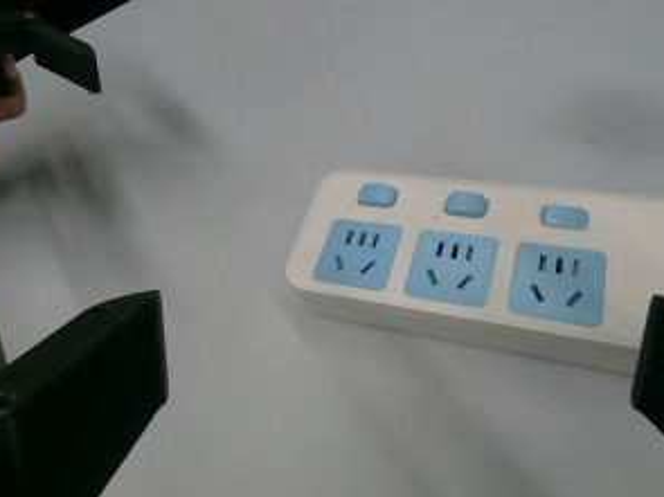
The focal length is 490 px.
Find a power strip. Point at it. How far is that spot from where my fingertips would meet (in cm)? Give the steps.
Where the fingertips would meet: at (386, 298), depth ≈ 11.2 cm
Power strip: at (516, 268), depth ≈ 20.0 cm
Forward = object depth - fingertip depth = 20.0 - 11.2 = 8.8 cm
Right of the fingertips ≈ 6.0 cm
Down from the fingertips ≈ -0.7 cm
Total distance = sqrt(forward^2 + right^2 + down^2) = sqrt(8.8^2 + 6.0^2 + (-0.7)^2) = 10.7 cm
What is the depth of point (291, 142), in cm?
31.3
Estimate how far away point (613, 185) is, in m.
0.24
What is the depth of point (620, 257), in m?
0.19
